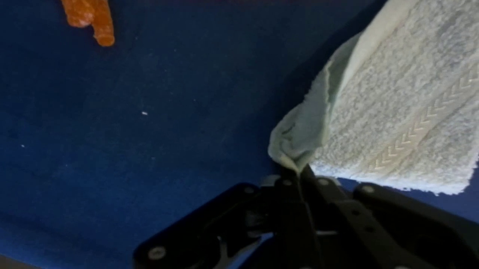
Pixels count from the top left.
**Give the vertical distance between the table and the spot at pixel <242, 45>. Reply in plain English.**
Its height is 0 centimeters.

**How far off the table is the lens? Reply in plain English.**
The camera is at 16 centimeters.

